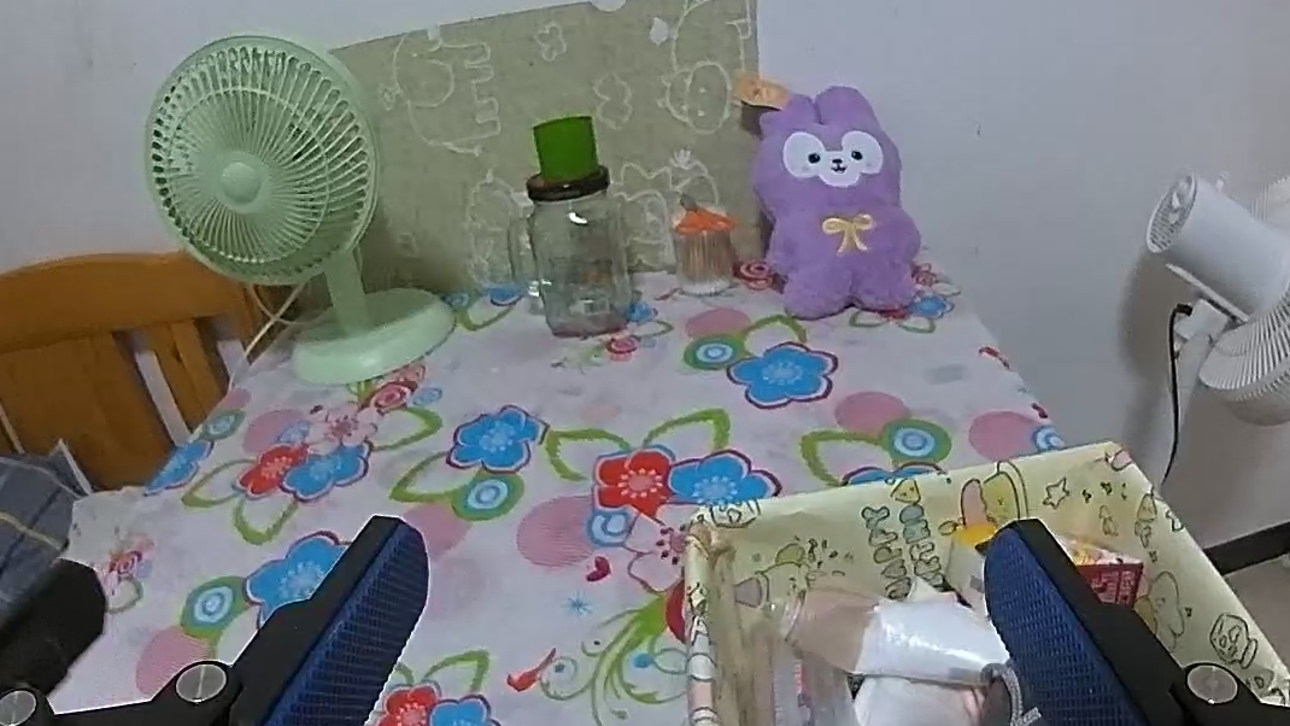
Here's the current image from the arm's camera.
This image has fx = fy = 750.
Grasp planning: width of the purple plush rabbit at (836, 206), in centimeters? My estimate is 12.5 cm.
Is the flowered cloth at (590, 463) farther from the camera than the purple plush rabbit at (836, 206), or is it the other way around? The purple plush rabbit, I'd say.
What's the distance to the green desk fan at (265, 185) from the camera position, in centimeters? Approximately 49.6 cm.
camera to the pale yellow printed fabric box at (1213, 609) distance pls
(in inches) About 8.2 in.
